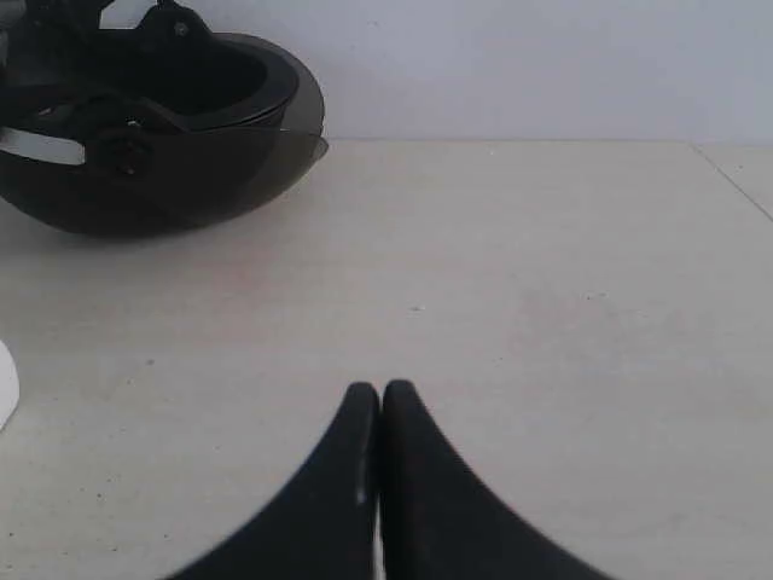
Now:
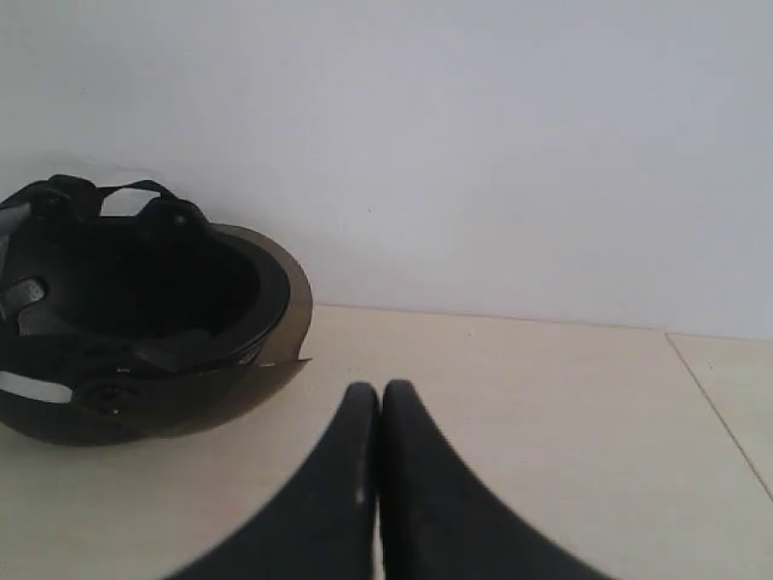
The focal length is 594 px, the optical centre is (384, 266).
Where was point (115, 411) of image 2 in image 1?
[130, 171]
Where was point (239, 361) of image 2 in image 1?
[252, 130]
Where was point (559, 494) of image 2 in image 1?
[590, 261]
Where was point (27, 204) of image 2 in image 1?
[22, 2]
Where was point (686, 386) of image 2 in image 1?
[717, 180]
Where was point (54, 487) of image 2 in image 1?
[79, 274]
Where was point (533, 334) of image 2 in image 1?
[554, 151]
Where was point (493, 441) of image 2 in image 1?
[519, 227]
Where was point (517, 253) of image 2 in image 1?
[534, 59]
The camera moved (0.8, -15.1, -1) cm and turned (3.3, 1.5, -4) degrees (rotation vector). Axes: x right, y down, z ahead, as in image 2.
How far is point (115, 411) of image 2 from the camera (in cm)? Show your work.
Match in image 1: (130, 171)
Lens distortion: small
Without the rotation = (130, 171) rotated by (-3.3, -1.5, 4) degrees = (120, 187)
Disparity in y = 187 - 411 = -224 px
Pixels from centre = 187 - 266 = -79 px
Depth = (focal length * move down - pixels from centre * move ahead) / disparity = (594 * (-15.1) - (-79) * (-1)) / (-224) = (-8969.4 - 79) / (-224) = -9048.4 / (-224) = 40.4 cm
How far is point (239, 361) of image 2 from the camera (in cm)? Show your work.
Match in image 1: (252, 130)
Lens distortion: small
Without the rotation = (252, 130) rotated by (-3.3, -1.5, 4) degrees = (246, 156)
Disparity in y = 156 - 361 = -205 px
Pixels from centre = 156 - 266 = -110 px
Depth = (focal length * move down - pixels from centre * move ahead) / disparity = (594 * (-15.1) - (-110) * (-1)) / (-205) = (-8969.4 - 110) / (-205) = -9079.4 / (-205) = 44.3 cm
